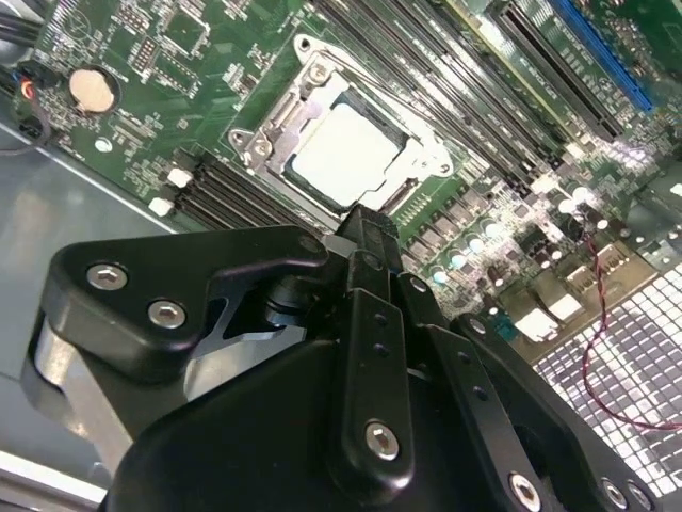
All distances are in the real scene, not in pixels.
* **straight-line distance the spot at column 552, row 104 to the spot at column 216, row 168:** 0.175 m
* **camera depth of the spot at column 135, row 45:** 0.195 m
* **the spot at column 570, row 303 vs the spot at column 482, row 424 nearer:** the spot at column 482, row 424
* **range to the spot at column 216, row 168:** 0.222 m
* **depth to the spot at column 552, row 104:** 0.211 m
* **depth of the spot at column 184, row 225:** 0.242 m
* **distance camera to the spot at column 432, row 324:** 0.106 m
